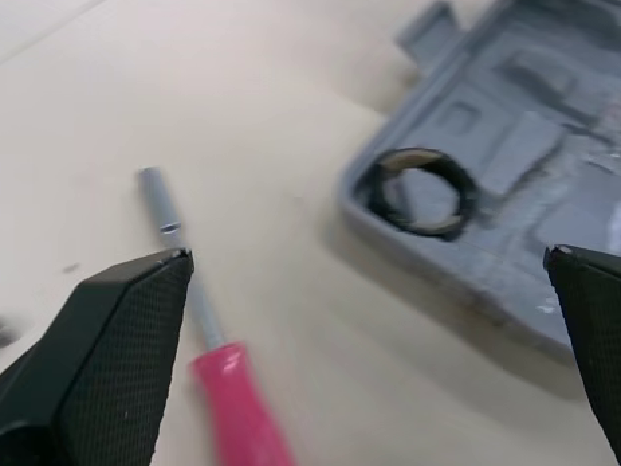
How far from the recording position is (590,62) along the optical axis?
0.261m

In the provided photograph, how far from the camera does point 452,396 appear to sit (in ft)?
0.590

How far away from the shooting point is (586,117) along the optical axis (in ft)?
0.780

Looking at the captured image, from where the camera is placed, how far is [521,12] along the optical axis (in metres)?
0.279

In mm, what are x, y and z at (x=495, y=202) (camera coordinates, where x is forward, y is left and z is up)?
(213, -75, 13)

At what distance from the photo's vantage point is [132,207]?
0.741 feet

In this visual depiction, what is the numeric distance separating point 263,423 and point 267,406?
1.6 cm

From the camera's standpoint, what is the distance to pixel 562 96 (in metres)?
0.245

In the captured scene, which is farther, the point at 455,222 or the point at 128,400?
the point at 455,222

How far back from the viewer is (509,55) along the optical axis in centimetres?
26.0

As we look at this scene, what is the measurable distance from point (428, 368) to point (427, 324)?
0.055ft

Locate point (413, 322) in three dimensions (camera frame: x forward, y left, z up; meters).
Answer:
(0.195, -0.038, -0.033)

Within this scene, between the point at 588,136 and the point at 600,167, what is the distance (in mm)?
17

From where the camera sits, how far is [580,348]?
0.293ft

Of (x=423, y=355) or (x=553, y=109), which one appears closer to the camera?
(x=423, y=355)

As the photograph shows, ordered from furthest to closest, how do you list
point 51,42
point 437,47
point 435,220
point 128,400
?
point 51,42 → point 437,47 → point 435,220 → point 128,400

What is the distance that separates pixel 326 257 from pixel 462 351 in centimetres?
6.2

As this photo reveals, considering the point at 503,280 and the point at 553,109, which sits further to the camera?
the point at 553,109

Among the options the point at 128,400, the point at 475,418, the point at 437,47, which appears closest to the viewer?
the point at 128,400

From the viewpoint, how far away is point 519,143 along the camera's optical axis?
0.753 ft

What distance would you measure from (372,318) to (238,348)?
0.050 meters

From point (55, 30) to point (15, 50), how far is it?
0.080ft

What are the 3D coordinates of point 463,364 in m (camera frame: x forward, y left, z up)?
(0.186, -0.054, -0.046)
